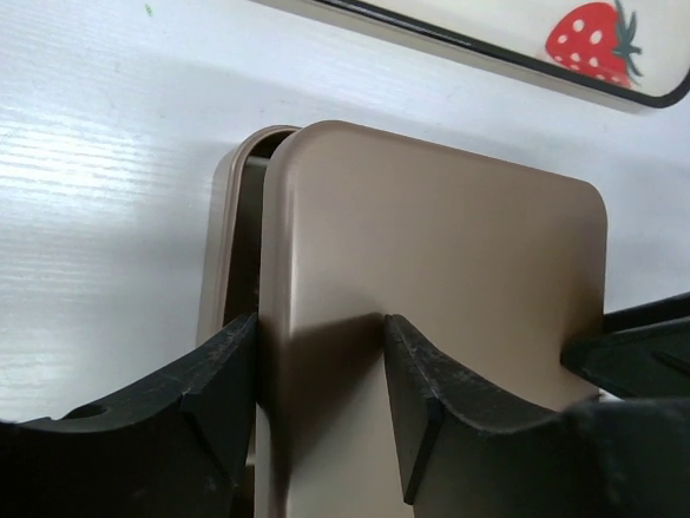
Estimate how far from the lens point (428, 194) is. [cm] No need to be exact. 16 cm
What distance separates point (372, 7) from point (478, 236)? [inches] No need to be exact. 5 in
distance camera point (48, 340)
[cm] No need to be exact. 20 cm
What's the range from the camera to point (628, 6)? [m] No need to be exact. 0.31 m
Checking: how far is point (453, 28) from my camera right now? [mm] 259 mm
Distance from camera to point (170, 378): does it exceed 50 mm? yes
